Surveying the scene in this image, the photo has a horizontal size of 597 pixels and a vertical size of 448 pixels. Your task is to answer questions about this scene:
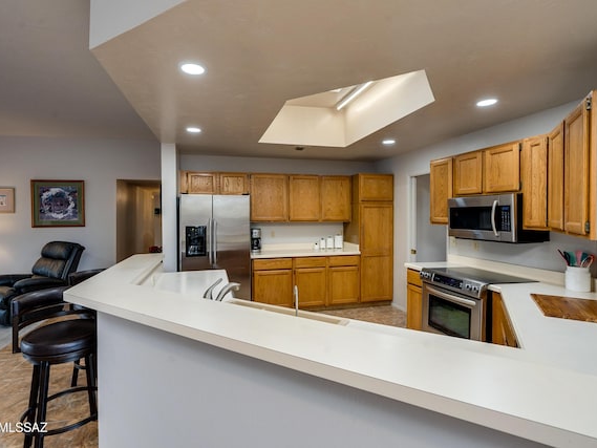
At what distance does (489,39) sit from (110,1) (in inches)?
75.9

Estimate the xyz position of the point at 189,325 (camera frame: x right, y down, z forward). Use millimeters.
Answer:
(-376, 349, 1073)

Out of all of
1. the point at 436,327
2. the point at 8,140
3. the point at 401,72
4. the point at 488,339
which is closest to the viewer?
the point at 401,72

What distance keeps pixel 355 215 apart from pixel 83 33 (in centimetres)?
391

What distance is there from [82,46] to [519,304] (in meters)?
3.62

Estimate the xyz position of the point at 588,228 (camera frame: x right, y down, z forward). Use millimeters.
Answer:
(1536, 22, 1706)

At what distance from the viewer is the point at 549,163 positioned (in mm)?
2344

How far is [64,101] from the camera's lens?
345 cm

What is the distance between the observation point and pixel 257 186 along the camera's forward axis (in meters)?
4.76

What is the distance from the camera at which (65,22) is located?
207 cm

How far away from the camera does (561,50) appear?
181 centimetres

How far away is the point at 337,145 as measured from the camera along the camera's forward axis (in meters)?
4.29

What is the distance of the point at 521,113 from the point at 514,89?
2.32 feet

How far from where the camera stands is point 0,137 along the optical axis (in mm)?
4760

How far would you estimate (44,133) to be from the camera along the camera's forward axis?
186 inches

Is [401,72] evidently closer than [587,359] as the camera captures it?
No

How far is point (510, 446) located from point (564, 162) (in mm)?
2013

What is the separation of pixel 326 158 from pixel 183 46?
3687 millimetres

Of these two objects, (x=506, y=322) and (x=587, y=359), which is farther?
(x=506, y=322)

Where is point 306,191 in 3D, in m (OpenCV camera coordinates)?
(0.13, -0.51, 4.97)

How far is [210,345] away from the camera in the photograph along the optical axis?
121 centimetres

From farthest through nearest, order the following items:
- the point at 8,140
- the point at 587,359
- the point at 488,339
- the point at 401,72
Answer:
the point at 8,140
the point at 488,339
the point at 401,72
the point at 587,359
